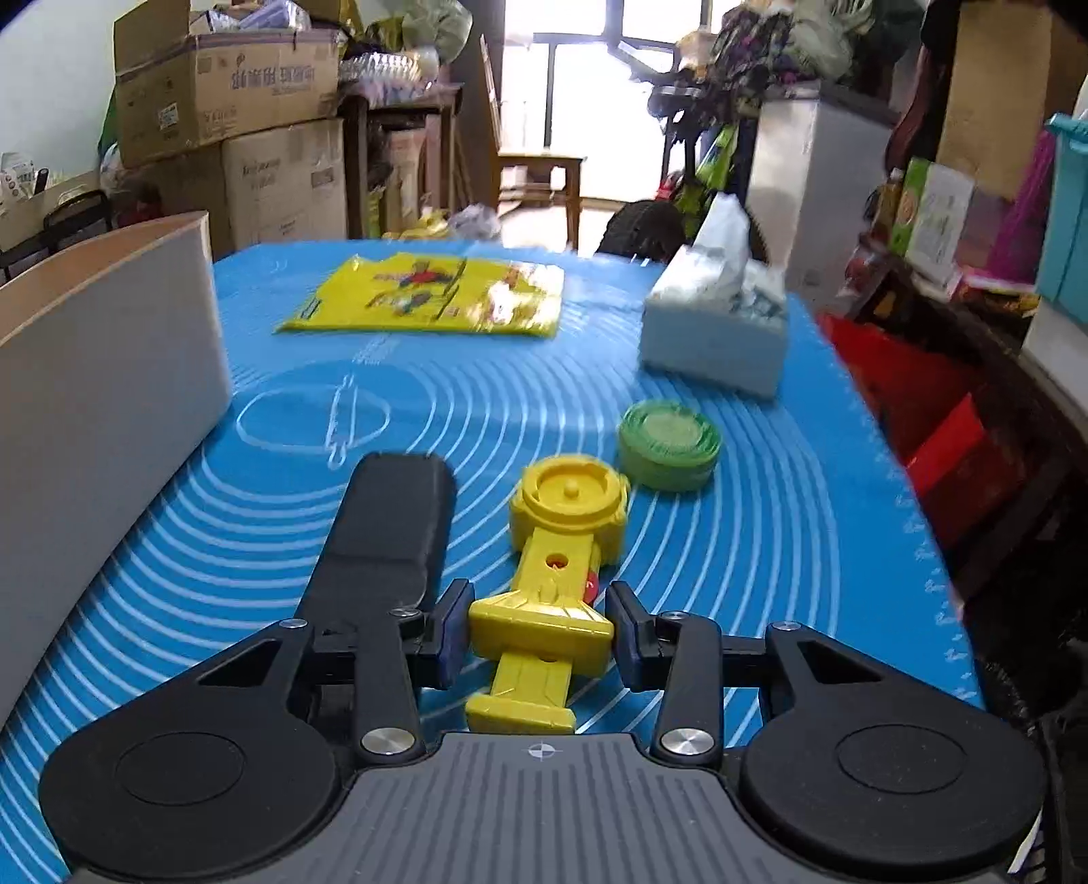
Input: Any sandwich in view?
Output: Nope.
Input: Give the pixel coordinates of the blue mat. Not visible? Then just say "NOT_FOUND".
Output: [517, 381]
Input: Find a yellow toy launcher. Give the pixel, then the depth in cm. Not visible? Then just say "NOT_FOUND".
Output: [551, 579], 14.2 centimetres
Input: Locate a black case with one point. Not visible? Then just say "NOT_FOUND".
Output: [395, 517]
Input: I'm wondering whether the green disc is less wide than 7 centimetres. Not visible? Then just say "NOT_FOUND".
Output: Yep.
